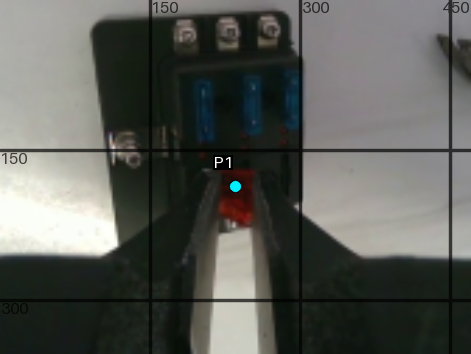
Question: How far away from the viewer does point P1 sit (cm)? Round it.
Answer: 15 cm

